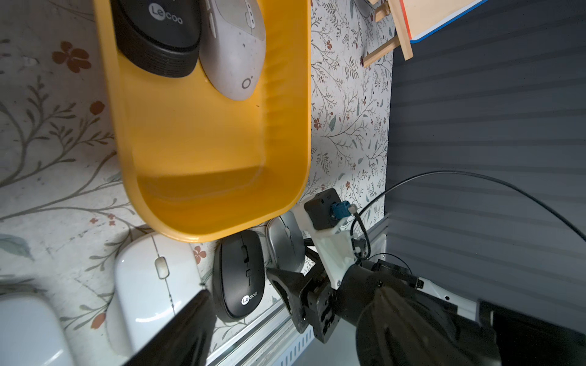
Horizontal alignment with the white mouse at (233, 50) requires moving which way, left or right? left
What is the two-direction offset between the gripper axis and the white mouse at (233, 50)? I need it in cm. left by 4.9 / up by 10.4
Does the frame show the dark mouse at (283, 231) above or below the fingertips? above
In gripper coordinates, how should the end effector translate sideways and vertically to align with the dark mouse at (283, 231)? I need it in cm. left by 1.0 / down by 9.1
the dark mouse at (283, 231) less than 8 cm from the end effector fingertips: no
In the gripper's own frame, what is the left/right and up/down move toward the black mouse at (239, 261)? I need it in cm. left by 5.6 / down by 7.9
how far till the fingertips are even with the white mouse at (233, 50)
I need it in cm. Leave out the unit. 13.9
